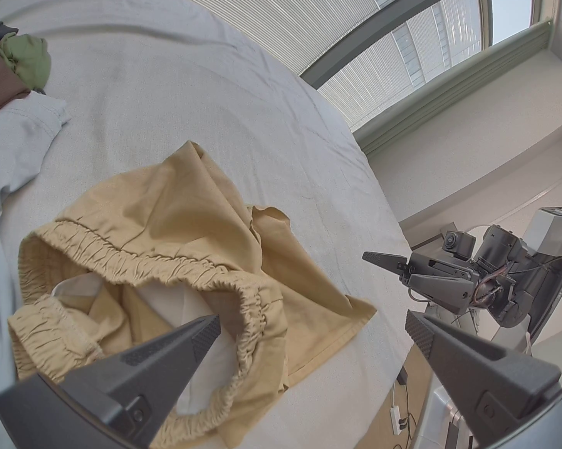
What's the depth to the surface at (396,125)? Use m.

1.497

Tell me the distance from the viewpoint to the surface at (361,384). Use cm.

26.9

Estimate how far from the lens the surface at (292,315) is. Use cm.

23.8

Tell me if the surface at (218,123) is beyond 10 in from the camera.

Yes.

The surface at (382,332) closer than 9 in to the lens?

No.

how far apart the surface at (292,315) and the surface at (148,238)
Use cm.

18.1

